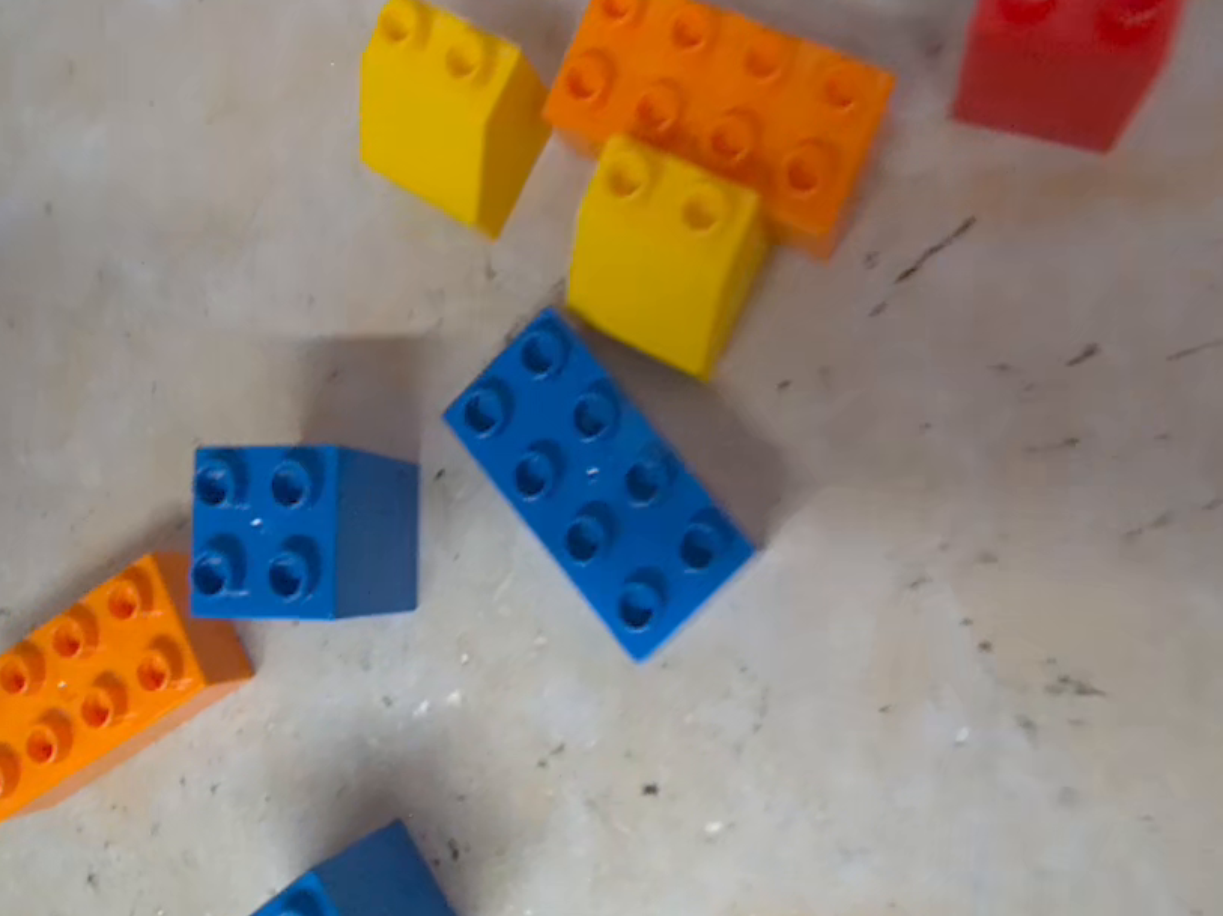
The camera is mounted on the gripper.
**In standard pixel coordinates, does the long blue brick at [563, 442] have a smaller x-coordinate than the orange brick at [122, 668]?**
No.

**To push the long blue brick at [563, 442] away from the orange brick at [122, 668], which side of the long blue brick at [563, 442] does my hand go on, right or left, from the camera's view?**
Left.

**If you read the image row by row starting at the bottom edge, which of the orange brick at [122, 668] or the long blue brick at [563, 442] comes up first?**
The orange brick.

